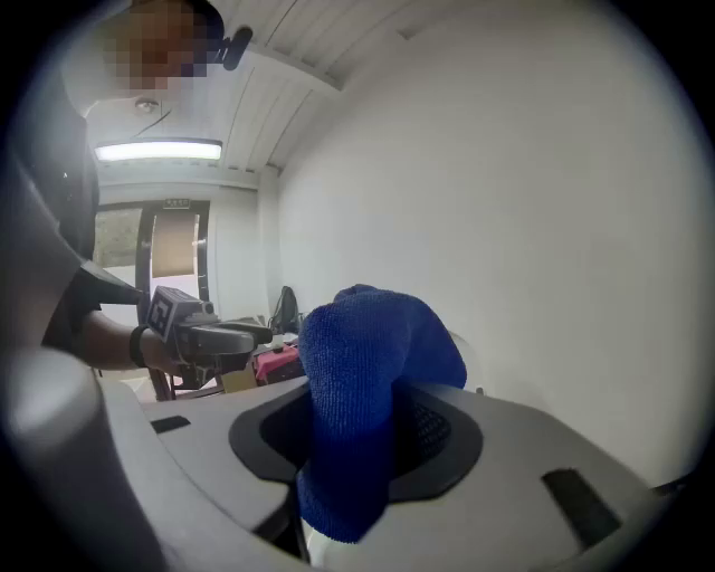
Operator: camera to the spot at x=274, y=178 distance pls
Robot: I'd estimate 172 centimetres.
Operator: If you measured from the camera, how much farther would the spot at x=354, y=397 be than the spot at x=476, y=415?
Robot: By about 3 centimetres.
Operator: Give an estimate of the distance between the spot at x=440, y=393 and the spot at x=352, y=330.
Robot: Estimated: 5 centimetres.
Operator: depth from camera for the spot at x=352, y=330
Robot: The camera is 8 centimetres from the spot at x=352, y=330.
